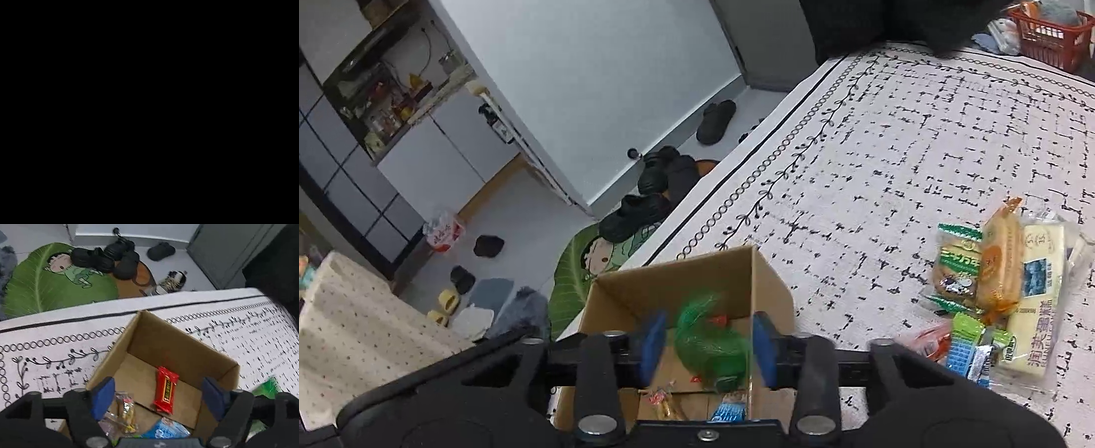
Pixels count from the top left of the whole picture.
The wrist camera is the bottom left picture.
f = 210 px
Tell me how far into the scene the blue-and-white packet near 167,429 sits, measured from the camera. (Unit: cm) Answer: Approximately 25.5 centimetres.
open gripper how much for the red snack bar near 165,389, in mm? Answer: Approximately 27 millimetres.
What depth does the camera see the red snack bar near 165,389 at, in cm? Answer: Approximately 29.2 centimetres.
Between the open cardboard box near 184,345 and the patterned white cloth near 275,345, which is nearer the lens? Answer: The open cardboard box.
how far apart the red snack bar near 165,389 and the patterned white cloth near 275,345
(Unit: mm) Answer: Approximately 349 millimetres.
